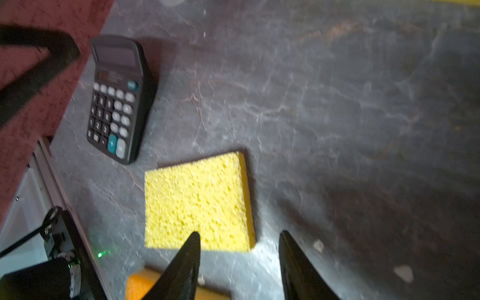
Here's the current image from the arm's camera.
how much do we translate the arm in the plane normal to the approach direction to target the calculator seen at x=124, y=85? left: 143 mm, then up: 54 mm
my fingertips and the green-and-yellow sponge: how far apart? about 77 mm
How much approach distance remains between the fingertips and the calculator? about 167 mm
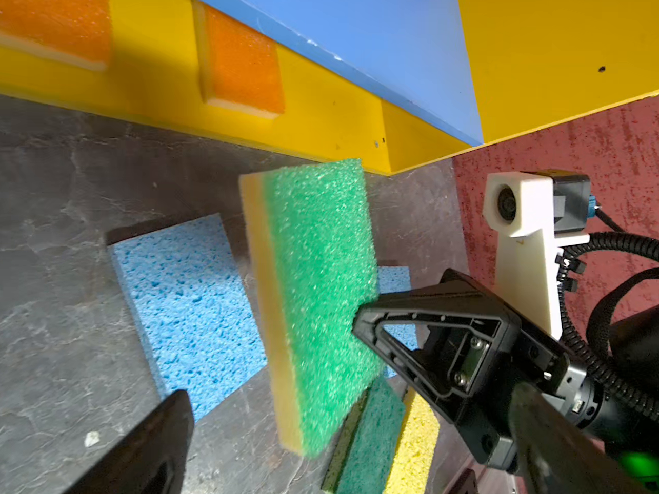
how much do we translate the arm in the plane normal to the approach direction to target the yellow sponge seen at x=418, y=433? right: 86 mm, then down: 335 mm
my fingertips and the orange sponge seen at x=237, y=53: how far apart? about 276 mm
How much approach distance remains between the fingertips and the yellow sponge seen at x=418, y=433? about 202 mm
